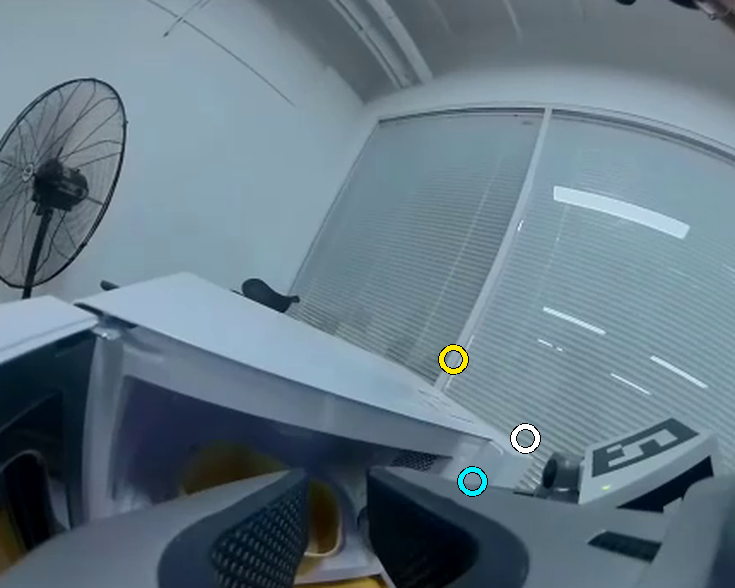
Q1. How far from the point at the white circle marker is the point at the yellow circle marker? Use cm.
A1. 35.7cm

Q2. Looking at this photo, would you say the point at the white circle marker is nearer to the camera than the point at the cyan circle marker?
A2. no

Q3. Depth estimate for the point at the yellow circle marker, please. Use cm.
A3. Approximately 89.4cm.

